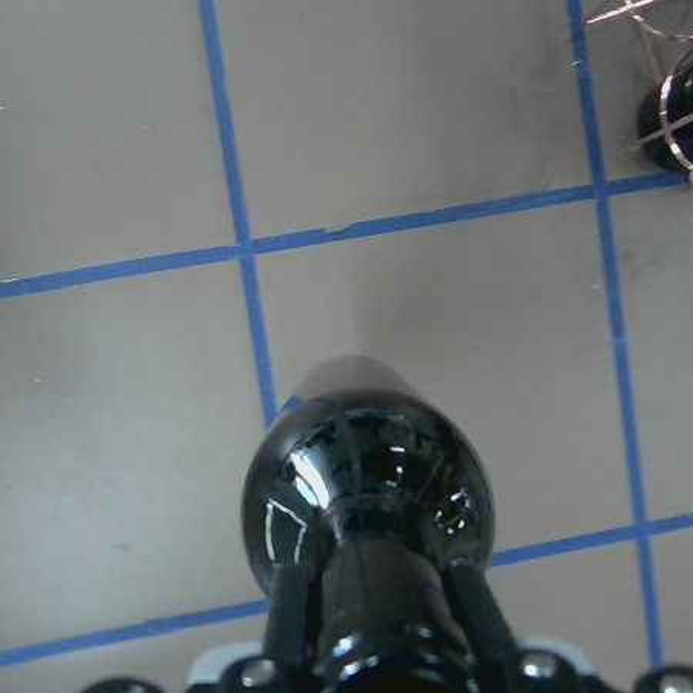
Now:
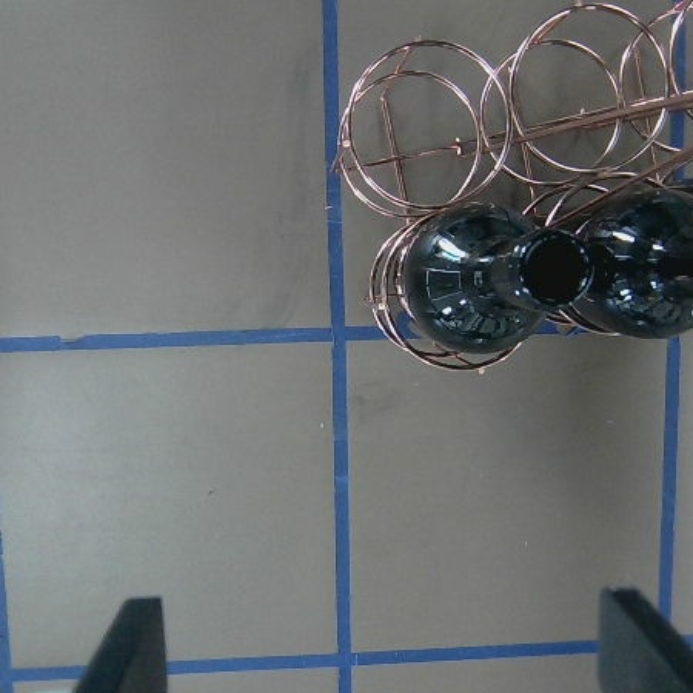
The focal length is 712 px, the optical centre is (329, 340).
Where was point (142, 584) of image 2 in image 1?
hidden
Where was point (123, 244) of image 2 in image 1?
[378, 125]
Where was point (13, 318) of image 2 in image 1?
[275, 215]
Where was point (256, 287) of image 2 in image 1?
[514, 152]
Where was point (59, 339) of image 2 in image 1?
[324, 231]
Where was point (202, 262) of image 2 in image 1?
[458, 134]
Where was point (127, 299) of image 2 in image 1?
[387, 182]
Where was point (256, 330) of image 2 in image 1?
[518, 197]
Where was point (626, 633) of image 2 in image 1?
on the gripper
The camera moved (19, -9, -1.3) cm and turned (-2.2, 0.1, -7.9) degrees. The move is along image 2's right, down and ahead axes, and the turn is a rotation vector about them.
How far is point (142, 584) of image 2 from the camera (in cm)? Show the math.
In image 1: hidden, so can't triangulate
Estimated depth ≈ 50.6 cm
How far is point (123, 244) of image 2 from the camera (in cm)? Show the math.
In image 1: (378, 125)
Lens distortion: small
Corrected for the turn = (378, 125) rotated by (2.2, -0.1, 7.9) degrees = (409, 104)
Shift in x = 409 − 123 = 286 px
Pixels from centre = 409 − 329 = 80 px
Depth = (focal length × move right − pixels from centre × move ahead) / shift = (712 × 19 − 80 × (-1.3)) / 286 = (13528 − (-104)) / 286 = 13632 / 286 = 47.7 cm
